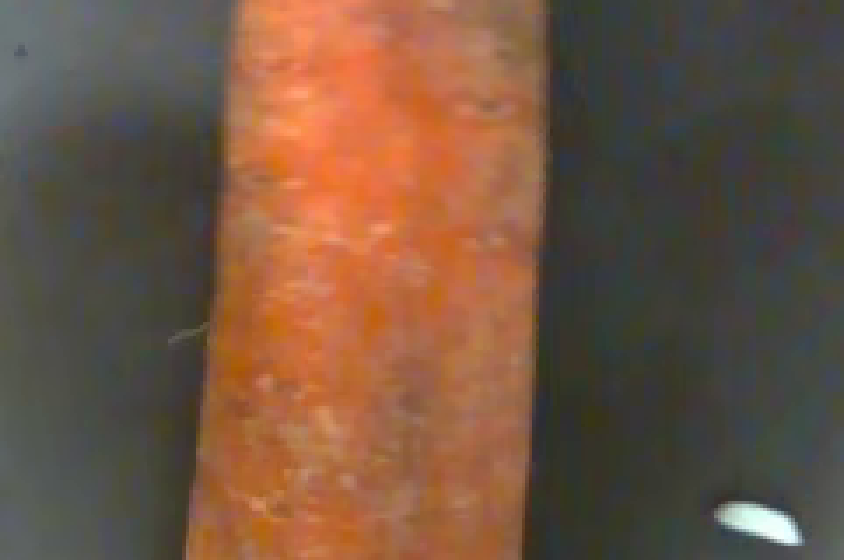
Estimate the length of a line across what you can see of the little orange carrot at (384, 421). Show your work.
Actual span: about 2.3 cm
Edge pixels: (202, 412), (531, 429)
Span in the image = sqrt((531 - 202)^2 + (429 - 412)^2) = 329 px
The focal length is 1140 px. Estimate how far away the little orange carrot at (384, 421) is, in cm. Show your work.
Distance = focal length * actual span / span in the image = 1140 * 2.3 / 329 = 8.0 cm
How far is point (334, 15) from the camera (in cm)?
7.1
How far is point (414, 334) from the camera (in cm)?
7.3
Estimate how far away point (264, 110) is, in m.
0.073
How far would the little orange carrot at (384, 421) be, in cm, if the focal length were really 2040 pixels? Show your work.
Distance = focal length * actual span / span in the image = 2040 * 2.3 / 329 = 14.3 cm
